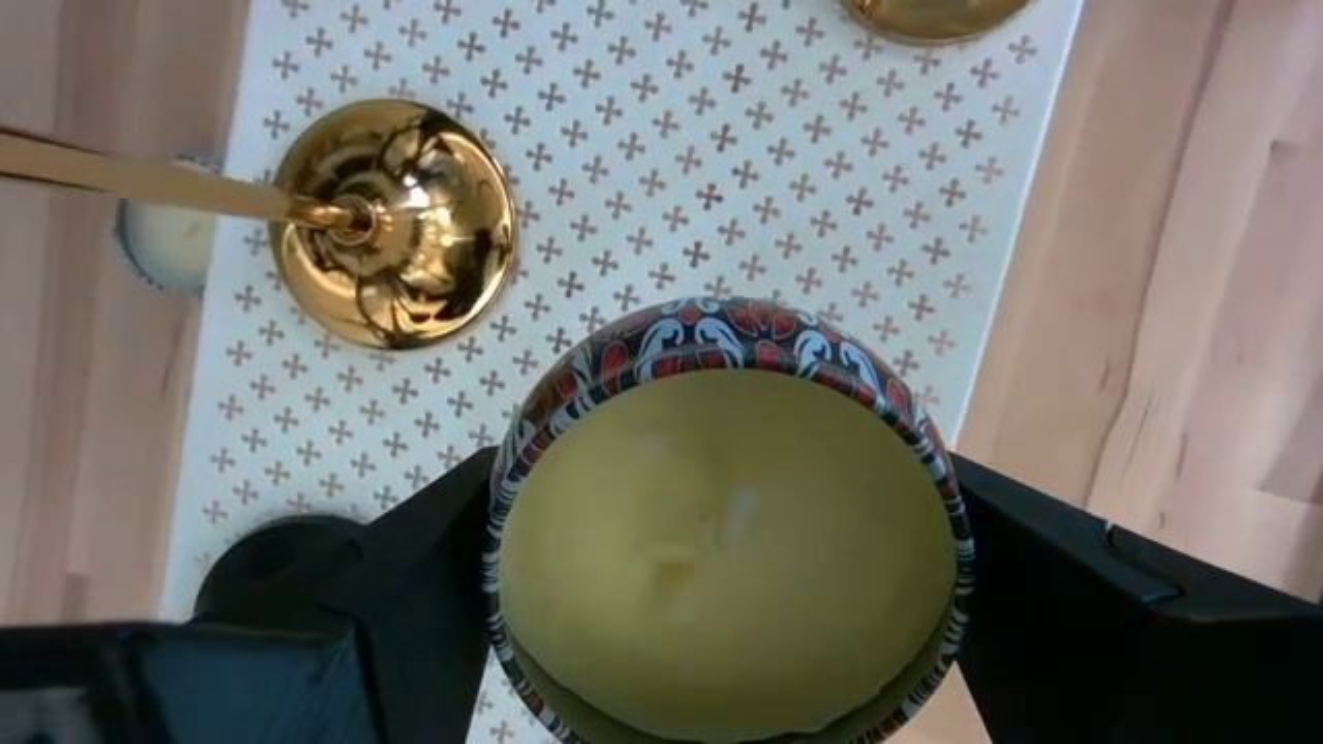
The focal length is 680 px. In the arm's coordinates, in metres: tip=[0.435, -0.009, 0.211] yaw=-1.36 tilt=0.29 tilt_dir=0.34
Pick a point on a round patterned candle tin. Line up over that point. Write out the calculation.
Round patterned candle tin: at (722, 548)
Where the gripper would land: (724, 488)
Error right in the picture ≈ -0.002 m
Error up in the picture ≈ -0.003 m
Picture right, in the arm's axes = (cos(yaw), sin(yaw)) = (cos(-1.36), sin(-1.36)) = (0.209, -0.978)
Picture up, in the arm's axes = (-sin(yaw), cos(yaw)) = (0.978, 0.209)
Move = error right × picture right + error up × picture up = -0.002 × (0.209, -0.978) + (-0.003) × (0.978, 0.209) = (-0.003, 0.001) m
Goal = tip + move = (0.435, -0.009) + (-0.003, 0.001) = (0.432, -0.008) m
Length of the move = √((-0.003)² + 0.001²) = 0.003 m
Lined up before moving (within 0.02 m)? 0.003 < 0.02, so yes
